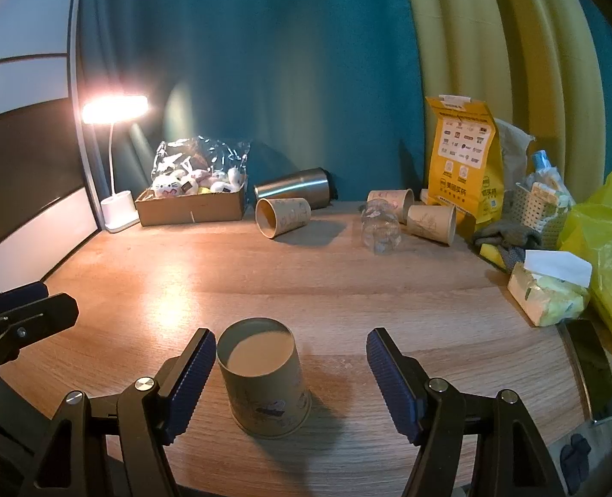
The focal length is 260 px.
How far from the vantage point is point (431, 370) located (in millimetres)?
217

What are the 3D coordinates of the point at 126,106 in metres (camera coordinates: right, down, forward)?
(-0.390, -0.324, 0.424)

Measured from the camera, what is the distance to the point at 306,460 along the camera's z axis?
152 millimetres

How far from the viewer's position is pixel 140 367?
21.9 centimetres

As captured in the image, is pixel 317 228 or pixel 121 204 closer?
pixel 317 228

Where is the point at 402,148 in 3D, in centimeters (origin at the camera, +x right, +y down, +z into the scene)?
(23.2, -23.9, 57.1)

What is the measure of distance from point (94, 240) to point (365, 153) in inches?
26.93

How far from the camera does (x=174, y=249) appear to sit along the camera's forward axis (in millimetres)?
438

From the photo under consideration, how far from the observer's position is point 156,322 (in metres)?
0.28

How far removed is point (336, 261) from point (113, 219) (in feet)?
1.79

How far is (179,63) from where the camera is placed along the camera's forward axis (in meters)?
0.44

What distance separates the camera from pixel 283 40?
1.460ft

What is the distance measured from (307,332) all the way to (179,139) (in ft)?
1.76

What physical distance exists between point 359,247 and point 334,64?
0.40 m

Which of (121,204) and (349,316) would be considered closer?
(349,316)

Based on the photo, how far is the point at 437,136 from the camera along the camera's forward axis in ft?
1.49

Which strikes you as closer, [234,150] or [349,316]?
[349,316]

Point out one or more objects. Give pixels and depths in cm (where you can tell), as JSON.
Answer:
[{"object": "wooden table", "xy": [338, 289], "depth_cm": 33.5}, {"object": "yellow bag", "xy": [462, 152], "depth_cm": 39.8}, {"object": "tissue pack", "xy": [548, 289]}, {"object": "lit desk lamp", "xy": [117, 109], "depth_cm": 41.0}, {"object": "brown paper cup", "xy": [265, 380], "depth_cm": 14.1}, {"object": "clear glass", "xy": [381, 229]}]
